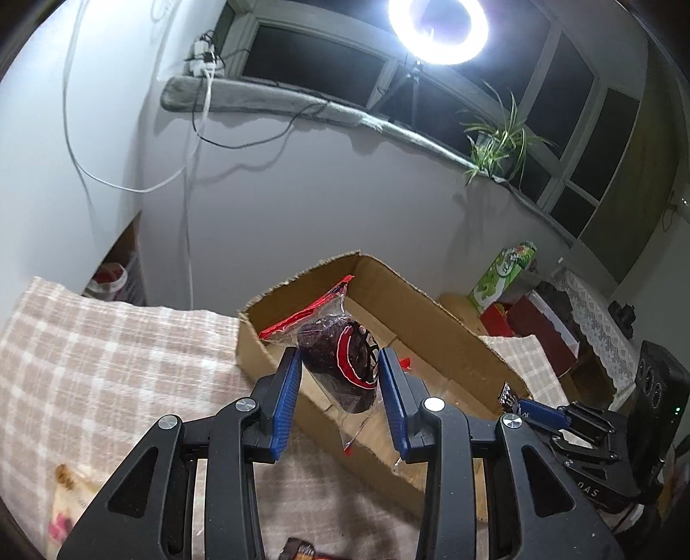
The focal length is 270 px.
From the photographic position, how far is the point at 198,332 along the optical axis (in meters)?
0.215

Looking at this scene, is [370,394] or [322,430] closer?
[370,394]

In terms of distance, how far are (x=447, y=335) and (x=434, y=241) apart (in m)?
0.535

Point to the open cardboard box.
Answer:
(436,310)

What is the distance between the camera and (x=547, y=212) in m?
1.623

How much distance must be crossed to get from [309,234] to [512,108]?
704mm

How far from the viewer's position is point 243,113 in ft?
1.405

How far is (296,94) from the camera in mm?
425

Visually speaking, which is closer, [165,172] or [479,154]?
[165,172]

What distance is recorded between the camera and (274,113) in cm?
44.2

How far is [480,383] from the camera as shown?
0.255 metres

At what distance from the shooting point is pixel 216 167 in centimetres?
49.3

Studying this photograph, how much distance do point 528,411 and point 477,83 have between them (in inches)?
63.17

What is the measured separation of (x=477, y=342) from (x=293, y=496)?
228 mm

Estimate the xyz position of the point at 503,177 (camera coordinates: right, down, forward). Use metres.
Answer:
(0.487, -0.324, 0.629)

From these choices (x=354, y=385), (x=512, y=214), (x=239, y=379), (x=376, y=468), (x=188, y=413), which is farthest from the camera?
(x=512, y=214)

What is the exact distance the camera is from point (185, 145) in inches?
17.24

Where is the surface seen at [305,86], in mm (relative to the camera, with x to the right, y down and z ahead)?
(-164, -958, 997)
